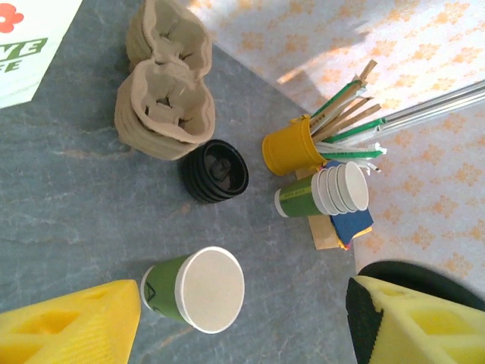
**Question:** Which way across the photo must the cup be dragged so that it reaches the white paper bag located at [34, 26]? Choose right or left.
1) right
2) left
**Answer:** 2) left

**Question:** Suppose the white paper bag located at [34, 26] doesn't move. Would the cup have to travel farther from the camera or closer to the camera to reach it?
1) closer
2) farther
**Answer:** 1) closer

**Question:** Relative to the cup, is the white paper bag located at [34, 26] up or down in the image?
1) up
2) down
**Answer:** 1) up

